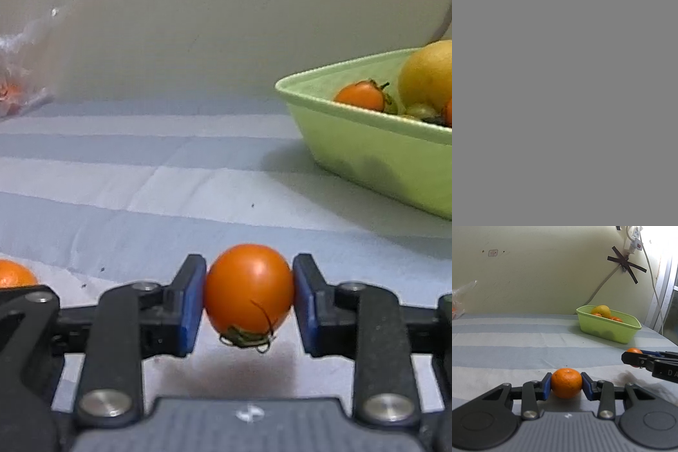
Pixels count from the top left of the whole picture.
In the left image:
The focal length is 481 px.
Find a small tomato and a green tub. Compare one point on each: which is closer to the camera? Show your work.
Small tomato: at (249, 296), depth ≈ 12.4 cm
Green tub: at (439, 177), depth ≈ 21.6 cm
Depths: 12.4 < 21.6
Closer to the camera: small tomato
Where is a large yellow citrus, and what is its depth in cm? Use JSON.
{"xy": [441, 74], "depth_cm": 30.4}
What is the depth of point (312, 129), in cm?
28.7
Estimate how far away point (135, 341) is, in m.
0.075
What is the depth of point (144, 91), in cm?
55.8
